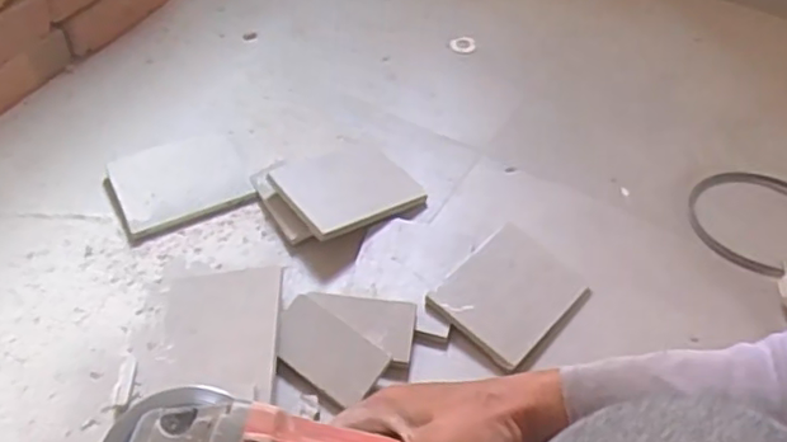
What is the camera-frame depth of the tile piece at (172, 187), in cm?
69.9
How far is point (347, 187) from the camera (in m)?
0.692
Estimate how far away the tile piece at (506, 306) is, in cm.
63.3
